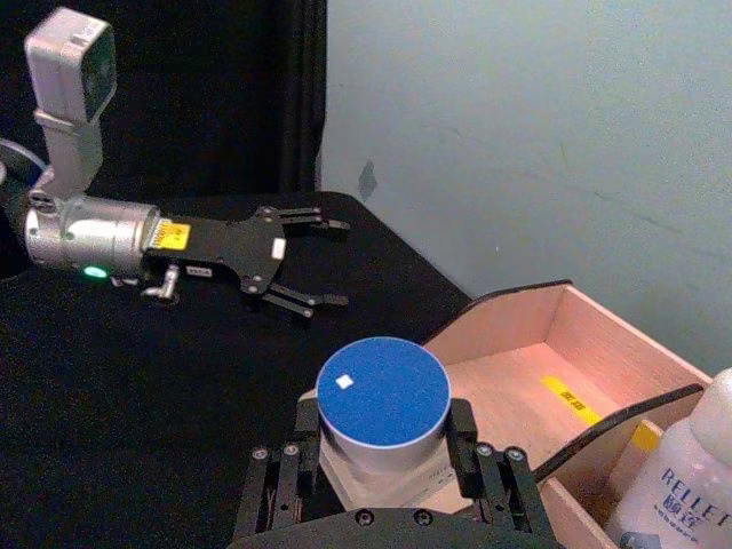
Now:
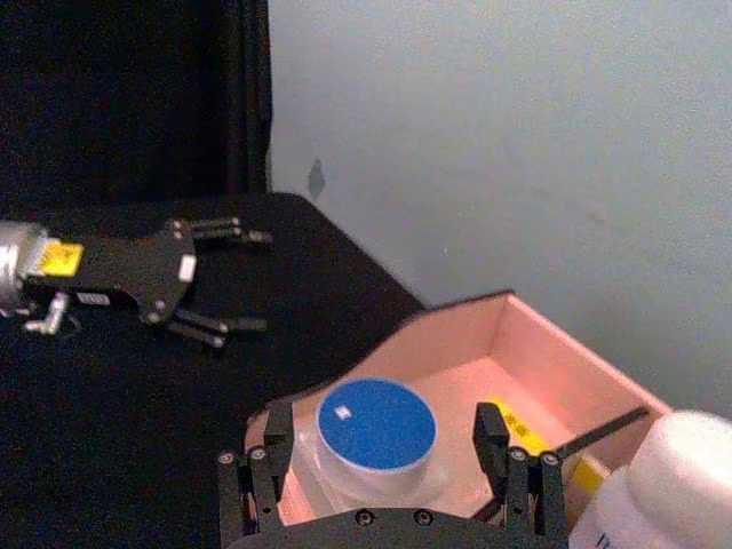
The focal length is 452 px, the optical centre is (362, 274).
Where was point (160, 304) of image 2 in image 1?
[258, 278]
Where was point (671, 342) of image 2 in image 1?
[721, 333]
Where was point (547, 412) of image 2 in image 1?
[601, 391]
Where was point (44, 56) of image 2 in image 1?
[126, 64]
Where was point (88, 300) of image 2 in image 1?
[194, 272]
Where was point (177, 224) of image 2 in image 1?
[268, 211]
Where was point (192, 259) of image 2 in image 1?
[282, 240]
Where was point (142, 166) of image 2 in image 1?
[205, 165]
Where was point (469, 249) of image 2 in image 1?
[521, 247]
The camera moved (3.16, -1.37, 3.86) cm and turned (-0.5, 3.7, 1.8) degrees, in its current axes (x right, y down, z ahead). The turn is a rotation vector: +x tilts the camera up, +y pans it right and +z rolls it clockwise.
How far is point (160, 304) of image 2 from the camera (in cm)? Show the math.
Match in image 1: (258, 278)
Lens distortion: small
With the camera's turn undone = (258, 278) rotated by (0.5, -3.7, -1.8) degrees = (227, 278)
Disparity in x = 227 - 160 = 67 px
Pixels from centre = 227 - 362 = -135 px
Depth = (focal length * move right - pixels from centre * move ahead) / disparity = (452 * 3.16 - (-135) * 3.86) / 67 = (1428.32 - (-521.1)) / 67 = 1949.42 / 67 = 29.1 cm
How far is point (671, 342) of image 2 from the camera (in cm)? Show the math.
Match in image 1: (721, 333)
Lens distortion: small
With the camera's turn undone = (721, 333) rotated by (0.5, -3.7, -1.8) degrees = (677, 316)
Disparity in y = 316 - 342 = -26 px
Pixels from centre = 316 - 274 = 42 px
Depth = (focal length * move down - pixels from centre * move ahead) / disparity = (452 * (-1.37) - 42 * 3.86) / (-26) = (-619.24 - 162.12) / (-26) = -781.36 / (-26) = 30.1 cm
